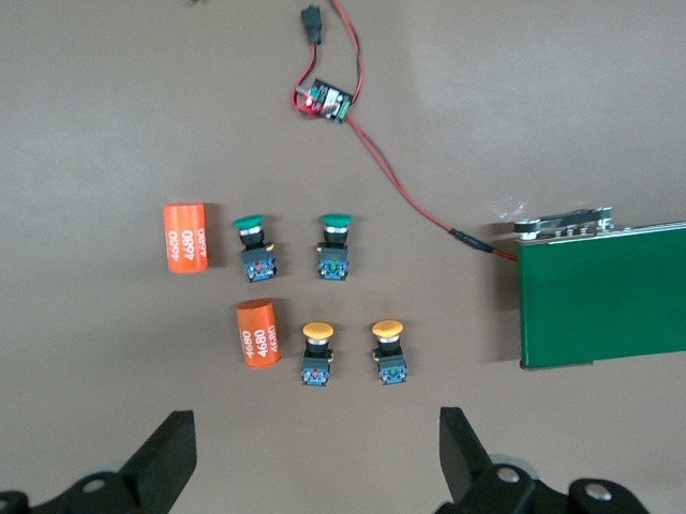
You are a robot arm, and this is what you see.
If the photo were rotated 180 degrees, which side of the orange cylinder at [184, 218] would the green-capped button at [334, 220] be on, left or right? Answer in JSON.
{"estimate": "left"}
Looking from the bottom of the picture upward, is the green-capped button at [334, 220] seen later than the yellow button at [317, 331]? Answer in JSON.
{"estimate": "yes"}
Held up as a printed transparency and seen from its reverse side, which side of the orange cylinder at [184, 218] would the green-capped button at [334, 220] be on, left or right? Answer in JSON.
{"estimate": "left"}
